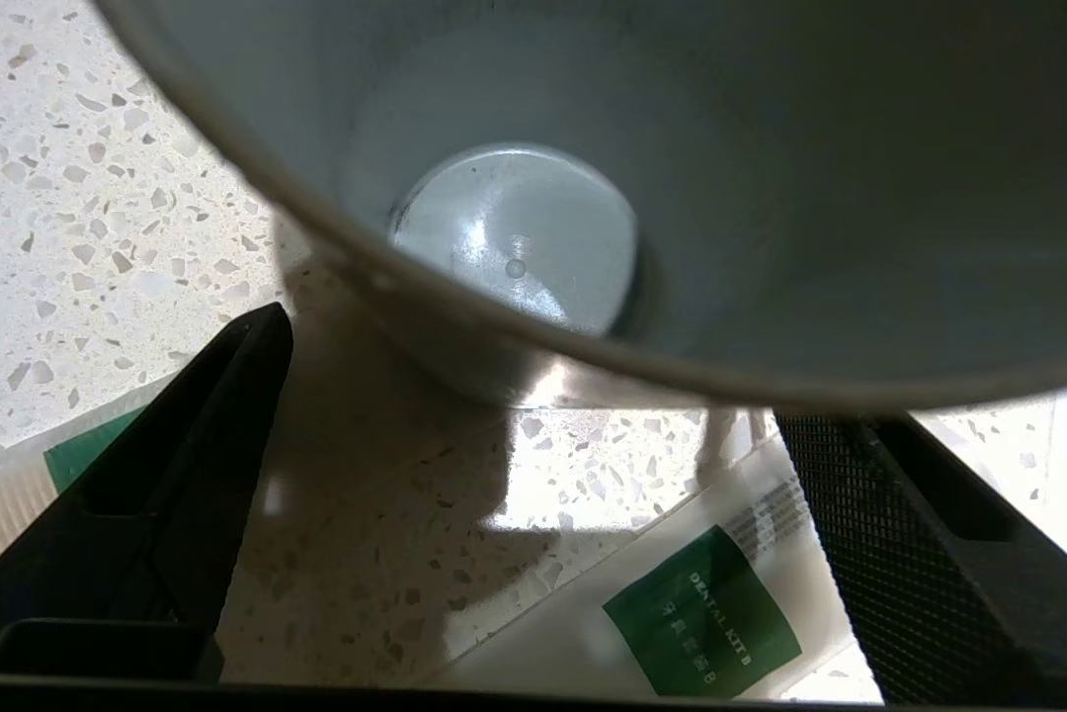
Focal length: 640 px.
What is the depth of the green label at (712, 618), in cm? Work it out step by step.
True size ~ 2.8 cm
Endpoints: (640, 667), (763, 585)
Apparent size = sqrt((763 - 640)**2 + (667 - 585)**2) = 148 px
Distance = focal length * true size / apparent size = 640 * 2.8 / 148 = 12.1 cm
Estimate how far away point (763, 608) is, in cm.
11.9
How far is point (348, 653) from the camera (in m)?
0.126
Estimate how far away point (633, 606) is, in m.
0.119
